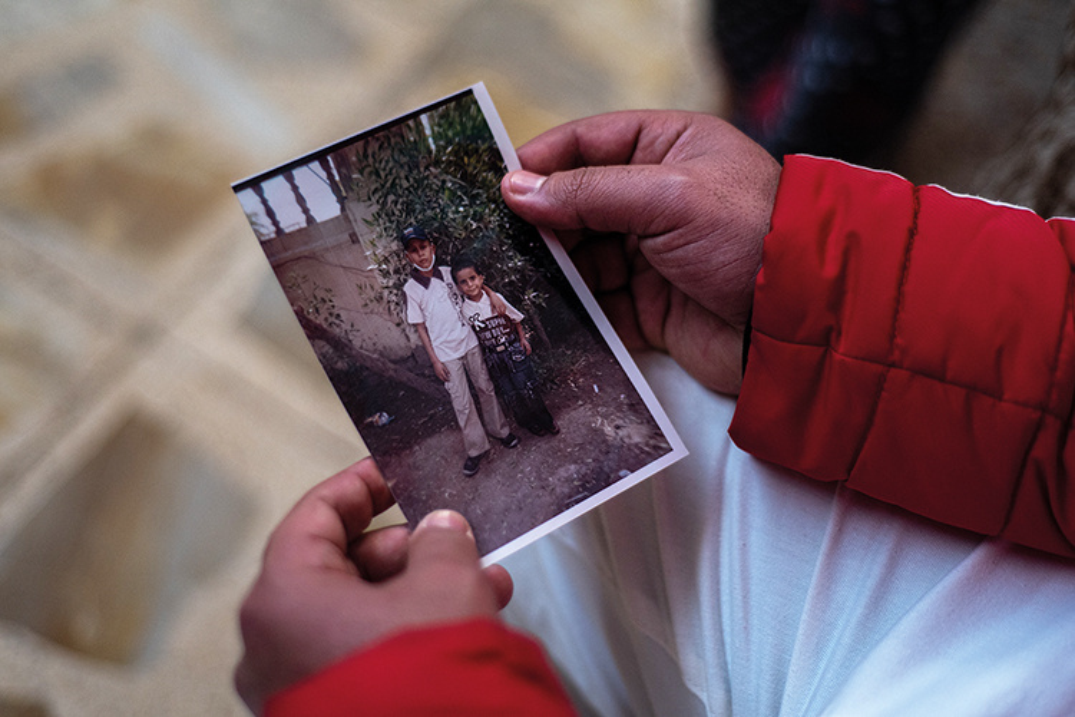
Input: Compute the real length of the photograph at (456, 326).
(a) 28.6 cm
(b) 15.0 cm
(c) 7.9 cm
Output: b
Input: would the photograph at (456, 326) be more than 20 cm across
(a) No
(b) Yes
Output: a
